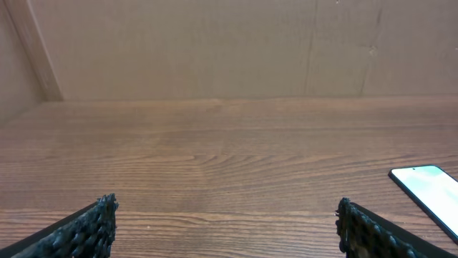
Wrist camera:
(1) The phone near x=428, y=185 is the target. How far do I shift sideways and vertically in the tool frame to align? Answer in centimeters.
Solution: Move 27.3 cm right and 13.5 cm down.
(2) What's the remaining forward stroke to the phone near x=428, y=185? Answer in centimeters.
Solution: I'd say 18.0 cm.
